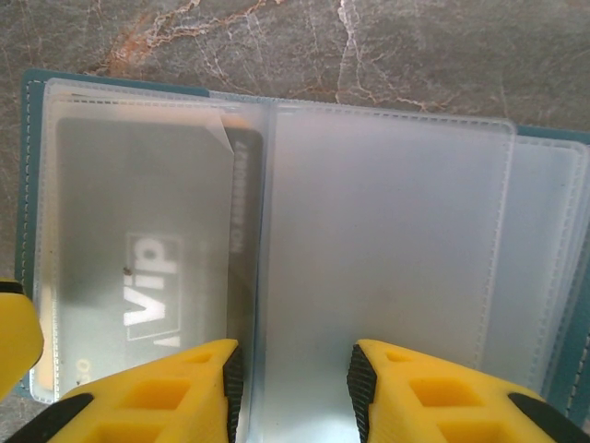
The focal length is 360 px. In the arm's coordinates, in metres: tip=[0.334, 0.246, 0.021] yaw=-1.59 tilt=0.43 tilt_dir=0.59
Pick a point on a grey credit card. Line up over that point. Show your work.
Grey credit card: at (159, 202)
Going straight down, the gripper lands at: (300, 354)
Offset right in the picture ≈ -0.036 m
Offset up in the picture ≈ 0.039 m
Picture right, in the arm's axes = (cos(yaw), sin(yaw)) = (cos(-1.59), sin(-1.59)) = (-0.019, -1.000)
Picture up, in the arm's axes = (-sin(yaw), cos(yaw)) = (1.000, -0.019)
Move = offset right × picture right + offset up × picture up = -0.036 × (-0.019, -1.000) + 0.039 × (1.000, -0.019) = (0.040, 0.035) m
Target = tip + move = (0.334, 0.246) + (0.040, 0.035) = (0.374, 0.281) m
Length of the move = √(0.040² + 0.035²) = 0.053 m
Lined up already (within 0.02 m)? 0.053 ≥ 0.02, so no
